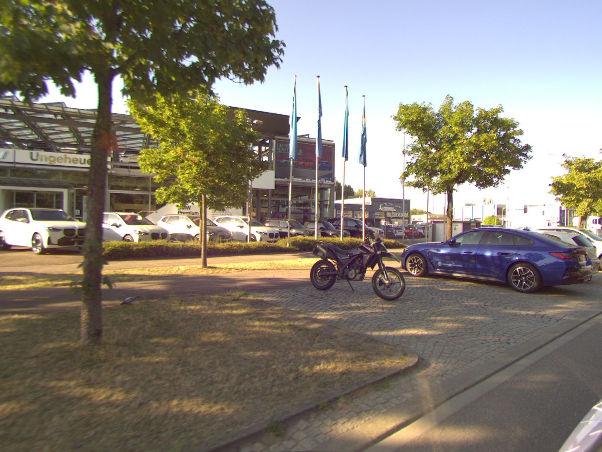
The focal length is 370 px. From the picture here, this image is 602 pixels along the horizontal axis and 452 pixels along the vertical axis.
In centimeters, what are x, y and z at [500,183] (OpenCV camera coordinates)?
(1055, -218, 1963)

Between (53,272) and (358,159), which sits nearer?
(53,272)

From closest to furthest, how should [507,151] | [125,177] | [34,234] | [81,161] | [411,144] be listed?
[34,234] → [507,151] → [411,144] → [81,161] → [125,177]

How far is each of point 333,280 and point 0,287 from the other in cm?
656

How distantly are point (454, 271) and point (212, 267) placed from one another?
22.0 feet

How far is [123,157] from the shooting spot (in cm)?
2588

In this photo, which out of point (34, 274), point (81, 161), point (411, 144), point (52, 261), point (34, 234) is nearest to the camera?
point (34, 274)

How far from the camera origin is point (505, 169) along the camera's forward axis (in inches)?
750

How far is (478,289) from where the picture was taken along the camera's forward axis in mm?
8540

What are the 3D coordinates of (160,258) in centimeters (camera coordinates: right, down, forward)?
(-474, 108, 1269)

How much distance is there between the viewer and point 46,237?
13.4m

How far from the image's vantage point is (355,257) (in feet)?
25.1

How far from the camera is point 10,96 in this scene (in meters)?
3.84

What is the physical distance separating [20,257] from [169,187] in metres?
5.25

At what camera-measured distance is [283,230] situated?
22047 mm

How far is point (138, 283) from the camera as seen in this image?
8.11 metres

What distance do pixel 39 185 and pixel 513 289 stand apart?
2606cm

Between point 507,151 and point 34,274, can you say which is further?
point 507,151

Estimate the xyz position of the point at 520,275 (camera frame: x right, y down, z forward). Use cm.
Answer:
(515, 110, 869)

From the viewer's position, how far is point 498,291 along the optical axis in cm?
839

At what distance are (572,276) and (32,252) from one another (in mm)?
17164

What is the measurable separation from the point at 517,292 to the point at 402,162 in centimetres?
2219

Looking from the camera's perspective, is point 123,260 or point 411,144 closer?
point 123,260
